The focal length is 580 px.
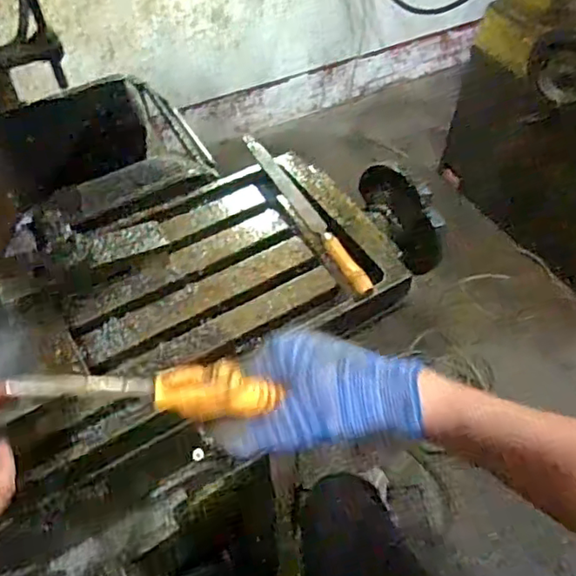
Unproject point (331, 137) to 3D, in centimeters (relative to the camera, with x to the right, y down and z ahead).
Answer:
(17.1, -60.2, 227.0)

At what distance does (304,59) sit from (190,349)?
171.0 centimetres

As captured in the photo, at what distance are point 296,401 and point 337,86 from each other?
6.552 ft

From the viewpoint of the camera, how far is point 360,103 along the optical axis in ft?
7.358

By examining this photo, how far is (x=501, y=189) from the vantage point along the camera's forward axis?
1800mm

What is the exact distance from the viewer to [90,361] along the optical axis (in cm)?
54.1

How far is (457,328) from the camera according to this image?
1470 millimetres

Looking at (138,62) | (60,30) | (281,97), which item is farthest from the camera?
(281,97)

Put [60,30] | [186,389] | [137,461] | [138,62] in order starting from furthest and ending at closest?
[138,62] > [60,30] > [137,461] > [186,389]

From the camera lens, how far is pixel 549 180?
5.383 feet

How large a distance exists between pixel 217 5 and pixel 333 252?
4.564 ft

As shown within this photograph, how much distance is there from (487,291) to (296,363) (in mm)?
1585

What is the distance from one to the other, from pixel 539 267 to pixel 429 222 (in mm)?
1259

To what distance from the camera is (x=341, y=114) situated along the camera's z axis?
2.242 meters

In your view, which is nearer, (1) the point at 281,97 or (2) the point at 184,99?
(2) the point at 184,99

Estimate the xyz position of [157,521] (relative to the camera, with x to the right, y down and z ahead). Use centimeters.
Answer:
(-13.6, 24.3, 62.9)

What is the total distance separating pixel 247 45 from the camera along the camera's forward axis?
187.3 cm

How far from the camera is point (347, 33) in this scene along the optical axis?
1998mm

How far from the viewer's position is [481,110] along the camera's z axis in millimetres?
1731

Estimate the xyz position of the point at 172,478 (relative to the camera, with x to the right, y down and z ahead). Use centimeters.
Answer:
(-12.2, 20.0, 63.3)

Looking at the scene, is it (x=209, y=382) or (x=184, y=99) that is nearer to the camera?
(x=209, y=382)

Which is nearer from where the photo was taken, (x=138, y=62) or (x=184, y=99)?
(x=138, y=62)

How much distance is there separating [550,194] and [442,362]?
63.2 cm
